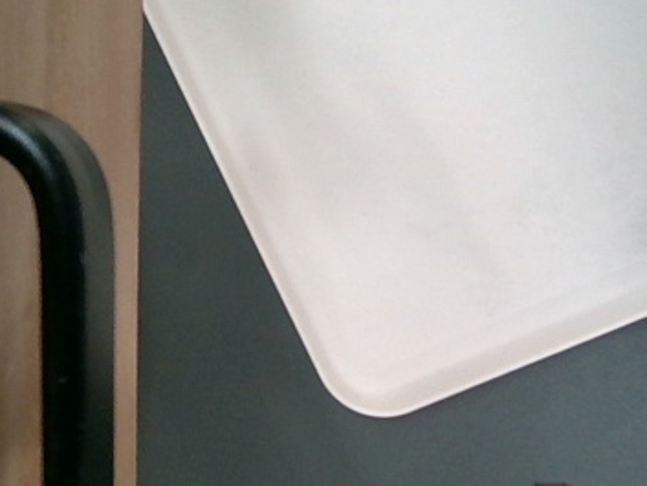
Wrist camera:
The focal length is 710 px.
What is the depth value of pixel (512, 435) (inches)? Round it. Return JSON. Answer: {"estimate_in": 14}
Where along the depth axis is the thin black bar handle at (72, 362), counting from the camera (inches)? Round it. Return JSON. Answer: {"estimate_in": 4}
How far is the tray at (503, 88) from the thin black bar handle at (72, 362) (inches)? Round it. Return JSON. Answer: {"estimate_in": 11}
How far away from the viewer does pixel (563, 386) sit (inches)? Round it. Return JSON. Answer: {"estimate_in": 14}
